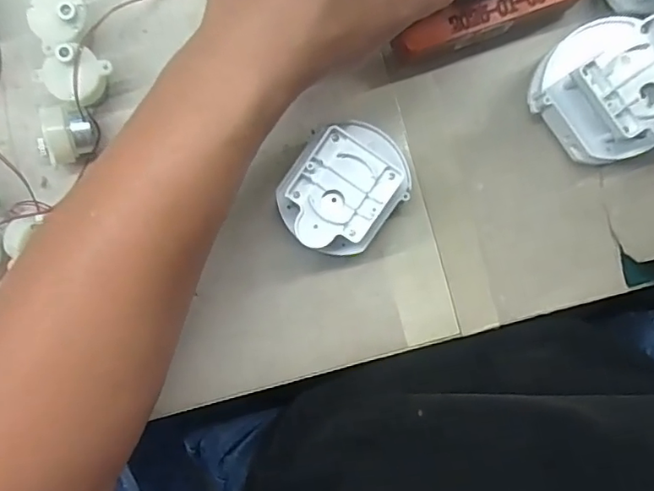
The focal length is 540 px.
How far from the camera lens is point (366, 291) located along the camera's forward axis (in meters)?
0.321

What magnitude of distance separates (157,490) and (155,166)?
2.340 ft

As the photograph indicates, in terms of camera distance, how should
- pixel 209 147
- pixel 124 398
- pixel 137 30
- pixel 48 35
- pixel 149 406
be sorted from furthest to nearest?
pixel 137 30 → pixel 48 35 → pixel 149 406 → pixel 124 398 → pixel 209 147

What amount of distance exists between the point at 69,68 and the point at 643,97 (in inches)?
11.45

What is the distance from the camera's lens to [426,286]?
1.051 feet

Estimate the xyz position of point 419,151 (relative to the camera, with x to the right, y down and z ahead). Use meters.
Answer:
(0.052, -0.053, 0.318)

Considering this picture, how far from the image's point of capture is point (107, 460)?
237mm

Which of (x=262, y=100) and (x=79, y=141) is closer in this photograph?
(x=262, y=100)

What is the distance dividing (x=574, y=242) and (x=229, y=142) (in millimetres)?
215

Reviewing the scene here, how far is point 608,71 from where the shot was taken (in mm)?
280

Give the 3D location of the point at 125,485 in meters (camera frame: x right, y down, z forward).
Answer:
(-0.251, 0.300, 0.638)

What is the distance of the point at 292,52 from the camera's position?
207 millimetres

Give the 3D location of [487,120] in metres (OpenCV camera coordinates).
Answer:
(0.089, -0.070, 0.319)

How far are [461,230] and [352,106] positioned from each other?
9.5cm

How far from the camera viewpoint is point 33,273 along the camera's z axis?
0.687 ft

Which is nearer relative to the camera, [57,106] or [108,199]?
[108,199]

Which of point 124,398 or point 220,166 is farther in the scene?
point 124,398

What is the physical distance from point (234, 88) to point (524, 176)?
0.188 metres

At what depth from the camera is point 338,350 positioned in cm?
32.0

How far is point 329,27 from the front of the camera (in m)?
0.208

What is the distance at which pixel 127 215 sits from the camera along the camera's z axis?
0.663 feet

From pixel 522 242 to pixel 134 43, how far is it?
0.253 m

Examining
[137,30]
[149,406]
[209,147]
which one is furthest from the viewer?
[137,30]
